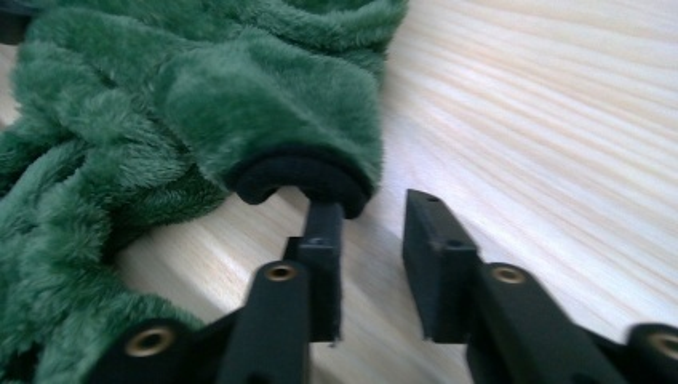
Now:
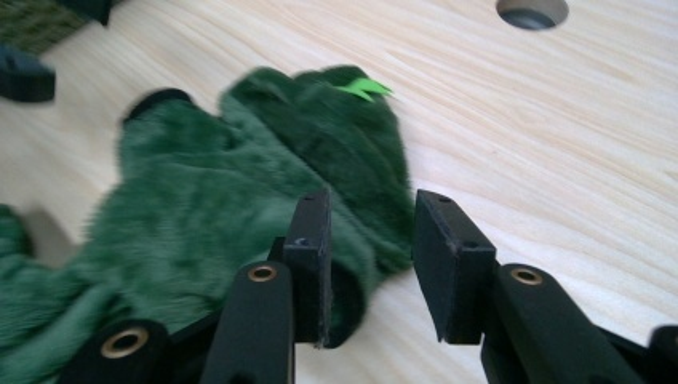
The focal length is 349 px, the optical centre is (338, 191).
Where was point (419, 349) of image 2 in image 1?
[526, 191]
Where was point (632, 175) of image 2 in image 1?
out of view
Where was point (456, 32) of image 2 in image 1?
out of view
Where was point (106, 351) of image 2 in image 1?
on the gripper
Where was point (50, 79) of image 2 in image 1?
out of view
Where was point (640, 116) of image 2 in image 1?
out of view
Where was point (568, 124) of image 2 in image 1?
out of view
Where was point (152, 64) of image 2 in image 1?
out of view
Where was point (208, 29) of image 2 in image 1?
out of view
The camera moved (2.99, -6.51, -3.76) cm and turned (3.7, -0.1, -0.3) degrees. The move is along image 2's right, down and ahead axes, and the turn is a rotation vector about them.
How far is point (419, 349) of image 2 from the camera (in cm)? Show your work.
Match in image 1: (526, 191)
Lens distortion: small
Corrected for the turn = (526, 191) rotated by (-3.7, 0.1, 0.3) degrees = (527, 215)
Shift in y = 215 - 349 = -134 px
Pixels from centre = 215 - 191 = 24 px
Depth = (focal length · move down - pixels from centre · move ahead) / shift = (349 · (-6.51) - 24 · (-3.76)) / (-134) = (-2271.99 - (-90.24)) / (-134) = -2181.75 / (-134) = 16.3 cm
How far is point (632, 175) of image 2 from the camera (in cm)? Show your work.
Match in image 1: out of view, so can't triangulate
Depth by eye ≈ 18.8 cm
